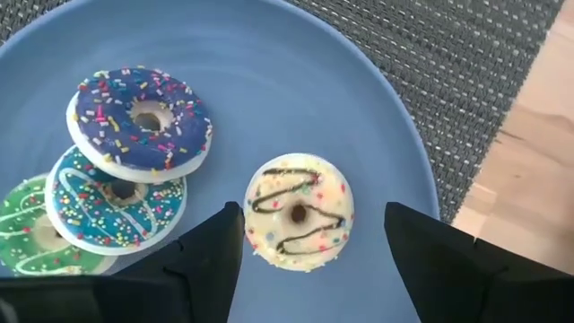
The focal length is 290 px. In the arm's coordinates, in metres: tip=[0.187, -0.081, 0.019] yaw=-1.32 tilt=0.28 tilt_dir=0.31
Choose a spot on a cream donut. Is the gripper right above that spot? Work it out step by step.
Cream donut: pixel (298, 213)
Spot straight below the gripper: (316, 214)
Error right in the image ≈ -0.007 m
Error up in the image ≈ -0.001 m
Image right, in the arm's axes = (cos(yaw), sin(yaw)) = (cos(-1.32), sin(-1.32)) = (0.248, -0.969)
Image up, in the arm's axes = (-sin(yaw), cos(yaw)) = (0.969, 0.248)
Move = error right × image right + error up × image up = -0.007 × (0.248, -0.969) + (-0.001) × (0.969, 0.248) = (-0.003, 0.007) m
Target = tip + move = (0.187, -0.081) + (-0.003, 0.007) = (0.184, -0.074) m
Length of the move = √((-0.003)² + 0.007²) = 0.008 m
Lined up (within 0.02 m)? 0.008 < 0.02, so yes
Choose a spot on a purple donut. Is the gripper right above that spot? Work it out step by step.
Purple donut: pixel (140, 123)
Spot straight below the gripper: (316, 214)
Error right in the image ≈ -0.071 m
Error up in the image ≈ 0.034 m
Image right, in the arm's axes = (cos(yaw), sin(yaw)) = (cos(-1.32), sin(-1.32)) = (0.248, -0.969)
Image up, in the arm's axes = (-sin(yaw), cos(yaw)) = (0.969, 0.248)
Move = error right × image right + error up × image up = -0.071 × (0.248, -0.969) + 0.034 × (0.969, 0.248) = (0.015, 0.077) m
Target = tip + move = (0.187, -0.081) + (0.015, 0.077) = (0.202, -0.004) m
Length of the move = √(0.015² + 0.077²) = 0.078 m
Lined up (within 0.02 m)? 0.078 ≥ 0.02, so no
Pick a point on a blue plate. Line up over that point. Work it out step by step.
Blue plate: pixel (270, 82)
Spot straight below the gripper: (316, 214)
Error right in the image ≈ -0.019 m
Error up in the image ≈ 0.052 m
Image right, in the arm's axes = (cos(yaw), sin(yaw)) = (cos(-1.32), sin(-1.32)) = (0.248, -0.969)
Image up, in the arm's axes = (-sin(yaw), cos(yaw)) = (0.969, 0.248)
Move = error right × image right + error up × image up = -0.019 × (0.248, -0.969) + 0.052 × (0.969, 0.248) = (0.046, 0.031) m
Target = tip + move = (0.187, -0.081) + (0.046, 0.031) = (0.233, -0.050) m
Length of the move = √(0.046² + 0.031²) = 0.055 m
Already lined up (within 0.02 m)? 0.055 ≥ 0.02, so no
